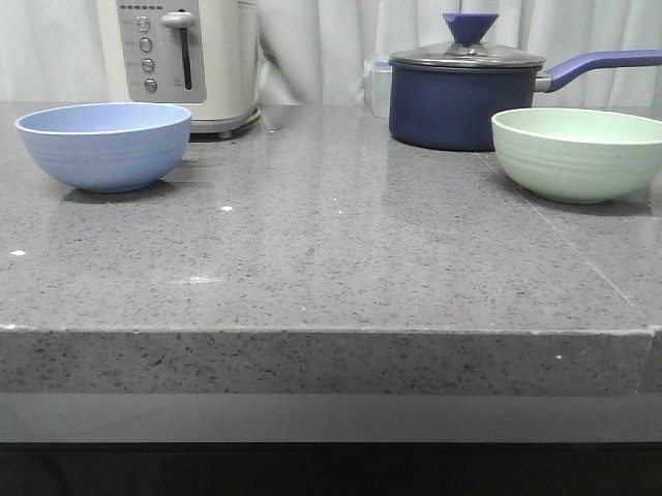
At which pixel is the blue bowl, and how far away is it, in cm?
(101, 148), 37.1 cm
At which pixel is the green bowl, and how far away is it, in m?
(566, 155), 0.355 m
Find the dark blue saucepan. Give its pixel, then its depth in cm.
(435, 109), 53.3 cm
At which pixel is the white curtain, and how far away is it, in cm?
(310, 52), 83.7 cm
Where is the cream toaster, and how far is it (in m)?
(198, 58), 0.543 m
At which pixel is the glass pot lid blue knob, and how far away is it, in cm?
(470, 28), 55.1 cm
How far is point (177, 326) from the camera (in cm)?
24.4
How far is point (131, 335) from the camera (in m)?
0.245
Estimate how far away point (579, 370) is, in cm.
25.1
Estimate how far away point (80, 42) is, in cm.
78.9
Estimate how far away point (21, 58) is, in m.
0.804
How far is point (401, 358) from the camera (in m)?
0.250
